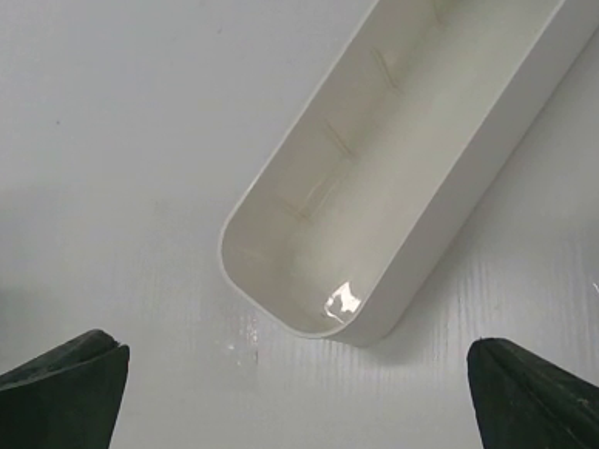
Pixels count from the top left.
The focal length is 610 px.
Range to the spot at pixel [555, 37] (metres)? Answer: I'd estimate 0.333 metres.
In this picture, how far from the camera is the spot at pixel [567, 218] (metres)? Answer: That's 0.362 metres.
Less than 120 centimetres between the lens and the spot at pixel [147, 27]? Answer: Yep.
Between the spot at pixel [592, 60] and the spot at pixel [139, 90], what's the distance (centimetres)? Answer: approx 35.3 centimetres
